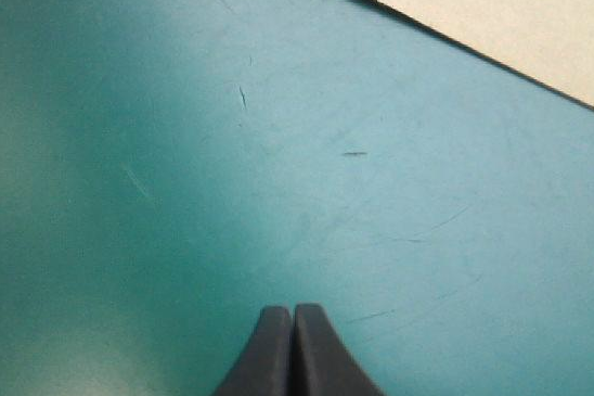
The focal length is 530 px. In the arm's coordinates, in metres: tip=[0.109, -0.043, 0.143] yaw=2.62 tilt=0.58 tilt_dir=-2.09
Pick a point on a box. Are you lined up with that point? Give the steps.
Box: at (509, 14)
Going straight down, the gripper lands at: (295, 336)
Offset right in the image ≈ 0.094 m
Offset up in the image ≈ 0.128 m
Image right, in the arm's axes = (cos(yaw), sin(yaw)) = (cos(2.62), sin(2.62)) = (-0.867, 0.498)
Image up, in the arm's axes = (-sin(yaw), cos(yaw)) = (-0.498, -0.867)
Move = offset right × image right + offset up × image up = 0.094 × (-0.867, 0.498) + 0.128 × (-0.498, -0.867) = (-0.145, -0.064) m
New position = tip + move = (0.109, -0.043) + (-0.145, -0.064) = (-0.036, -0.107) m
Distance to move = √((-0.145)² + (-0.064)²) = 0.158 m
Lined up (within 0.02 m)? 0.158 ≥ 0.02, so no
